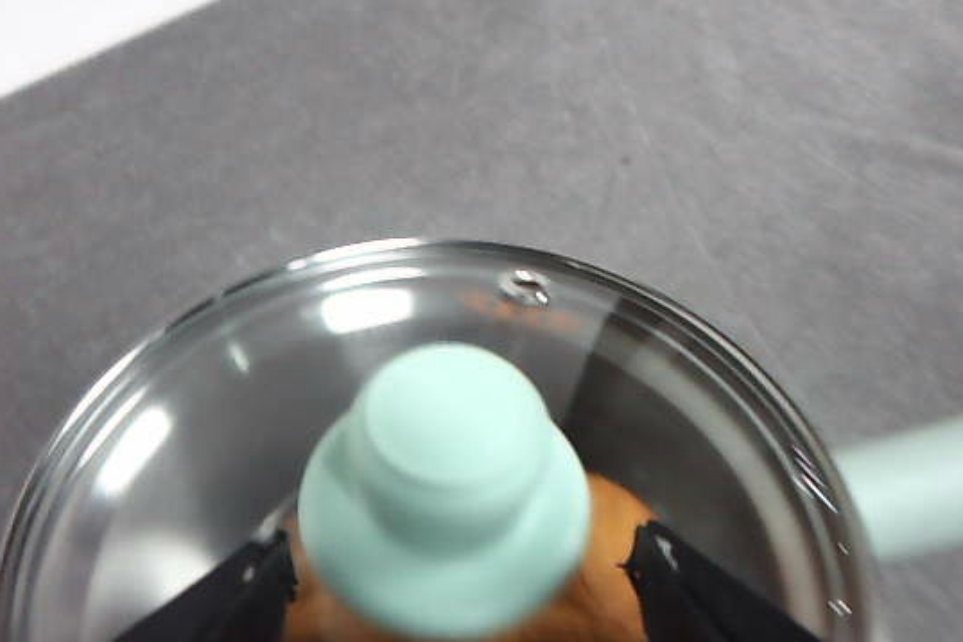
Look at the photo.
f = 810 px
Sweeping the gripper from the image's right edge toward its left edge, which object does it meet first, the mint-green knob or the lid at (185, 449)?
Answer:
the mint-green knob
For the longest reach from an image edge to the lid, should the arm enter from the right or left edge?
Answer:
right
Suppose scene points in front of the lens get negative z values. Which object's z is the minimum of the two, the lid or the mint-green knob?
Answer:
the lid
